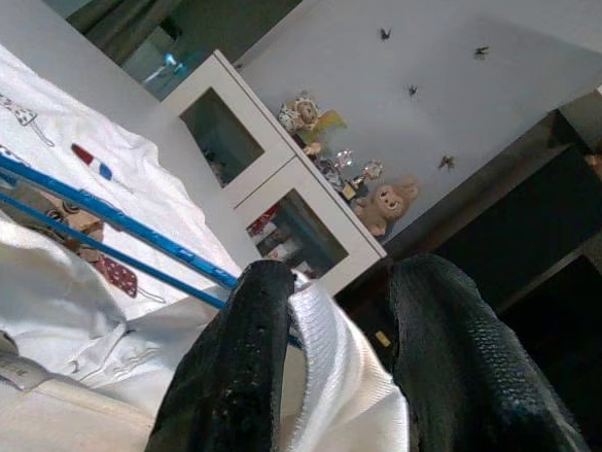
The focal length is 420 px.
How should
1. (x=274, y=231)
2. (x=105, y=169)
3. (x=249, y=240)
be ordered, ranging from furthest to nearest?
1. (x=274, y=231)
2. (x=249, y=240)
3. (x=105, y=169)

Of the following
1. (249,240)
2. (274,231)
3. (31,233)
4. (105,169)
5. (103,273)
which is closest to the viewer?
(31,233)

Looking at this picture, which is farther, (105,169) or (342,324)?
(105,169)

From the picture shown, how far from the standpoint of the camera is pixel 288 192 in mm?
1202

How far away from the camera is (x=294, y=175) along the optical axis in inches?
46.99

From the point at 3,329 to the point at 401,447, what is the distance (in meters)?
0.200

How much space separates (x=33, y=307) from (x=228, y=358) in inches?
7.34

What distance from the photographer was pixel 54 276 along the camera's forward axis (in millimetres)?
197

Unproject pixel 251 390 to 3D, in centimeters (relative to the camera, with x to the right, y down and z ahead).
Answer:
(-0.7, 2.4, 6.0)

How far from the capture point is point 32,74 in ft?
1.617

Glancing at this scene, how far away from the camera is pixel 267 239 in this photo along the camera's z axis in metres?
1.261

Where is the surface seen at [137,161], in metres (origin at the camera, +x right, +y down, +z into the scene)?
(-0.229, -0.091, 0.588)

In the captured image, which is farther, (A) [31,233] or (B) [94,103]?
(B) [94,103]

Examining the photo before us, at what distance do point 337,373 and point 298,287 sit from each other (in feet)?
0.064

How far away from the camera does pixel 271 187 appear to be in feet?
3.951

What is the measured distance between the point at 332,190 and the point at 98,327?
1.005 meters

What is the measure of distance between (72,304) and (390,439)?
18.1cm

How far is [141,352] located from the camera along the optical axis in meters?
0.193

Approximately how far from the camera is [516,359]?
0.197ft

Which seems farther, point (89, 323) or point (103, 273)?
point (103, 273)

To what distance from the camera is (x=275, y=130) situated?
1.194 metres

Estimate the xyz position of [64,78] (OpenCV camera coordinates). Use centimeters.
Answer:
(-33.7, -20.9, 60.0)

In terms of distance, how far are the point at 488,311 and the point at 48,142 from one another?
464 mm
